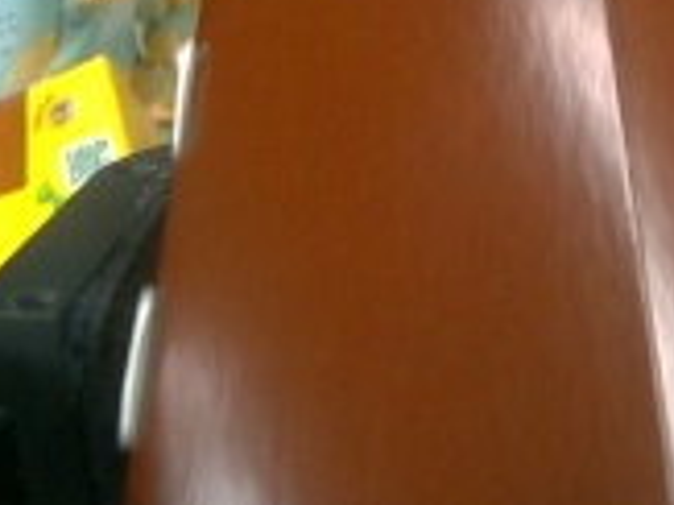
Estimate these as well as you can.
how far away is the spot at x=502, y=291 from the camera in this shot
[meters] 0.070 meters
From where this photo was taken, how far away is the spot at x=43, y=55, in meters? 0.251 meters
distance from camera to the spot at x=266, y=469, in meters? 0.068 meters
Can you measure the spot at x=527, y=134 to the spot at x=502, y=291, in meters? 0.015 meters
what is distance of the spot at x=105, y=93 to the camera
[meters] 0.183 meters
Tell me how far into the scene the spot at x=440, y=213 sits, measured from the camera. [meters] 0.074 meters
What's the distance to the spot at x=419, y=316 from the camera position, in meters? 0.070 meters
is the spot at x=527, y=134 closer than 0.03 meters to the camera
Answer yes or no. no
